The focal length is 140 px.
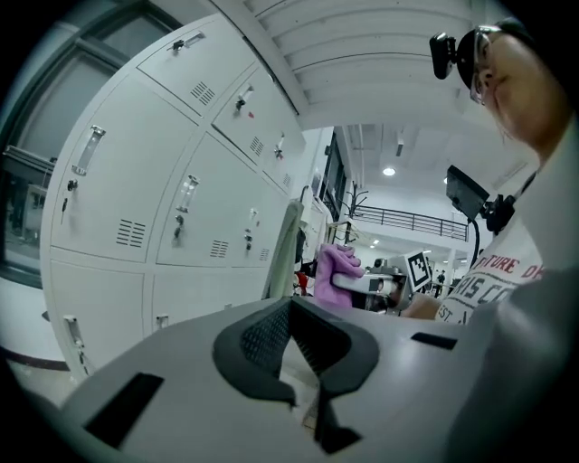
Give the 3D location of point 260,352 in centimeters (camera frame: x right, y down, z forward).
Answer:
(-1.8, 7.3, 6.5)

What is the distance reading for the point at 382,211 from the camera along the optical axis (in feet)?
18.61

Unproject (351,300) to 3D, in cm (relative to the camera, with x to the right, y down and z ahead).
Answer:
(10.9, 12.6, 21.8)

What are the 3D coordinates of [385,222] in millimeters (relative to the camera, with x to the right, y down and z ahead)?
(4413, -409, 5599)

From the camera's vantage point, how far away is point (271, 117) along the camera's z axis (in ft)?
1.80

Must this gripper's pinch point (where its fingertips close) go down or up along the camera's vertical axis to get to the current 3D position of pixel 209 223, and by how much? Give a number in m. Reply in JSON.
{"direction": "up", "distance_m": 0.077}

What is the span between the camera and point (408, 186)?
4.96 meters

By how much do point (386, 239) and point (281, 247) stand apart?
6291 mm

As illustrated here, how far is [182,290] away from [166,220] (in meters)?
0.24

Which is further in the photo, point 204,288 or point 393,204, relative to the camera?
point 393,204

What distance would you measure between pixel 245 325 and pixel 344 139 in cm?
510.1

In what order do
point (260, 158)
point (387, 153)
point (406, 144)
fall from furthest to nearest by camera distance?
point (387, 153), point (406, 144), point (260, 158)

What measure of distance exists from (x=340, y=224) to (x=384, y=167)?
513.8cm

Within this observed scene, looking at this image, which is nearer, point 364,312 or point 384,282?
point 364,312

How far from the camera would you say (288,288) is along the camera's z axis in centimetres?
126.6

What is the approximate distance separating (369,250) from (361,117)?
6.29 metres

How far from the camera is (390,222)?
5501 mm

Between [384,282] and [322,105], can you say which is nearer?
[384,282]

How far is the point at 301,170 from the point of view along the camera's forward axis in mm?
1829

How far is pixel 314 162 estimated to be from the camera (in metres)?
2.09

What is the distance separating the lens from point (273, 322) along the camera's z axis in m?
0.08

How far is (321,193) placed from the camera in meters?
3.42

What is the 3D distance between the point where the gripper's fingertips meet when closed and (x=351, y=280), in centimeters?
12.8

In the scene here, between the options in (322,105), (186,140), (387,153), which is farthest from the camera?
(387,153)

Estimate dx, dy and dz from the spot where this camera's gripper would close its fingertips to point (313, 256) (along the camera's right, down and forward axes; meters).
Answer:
(0.265, 0.253, 1.493)

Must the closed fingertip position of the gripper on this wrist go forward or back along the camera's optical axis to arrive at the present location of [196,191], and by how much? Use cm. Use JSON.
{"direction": "forward", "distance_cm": 25.3}

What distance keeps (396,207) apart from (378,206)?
2.805ft
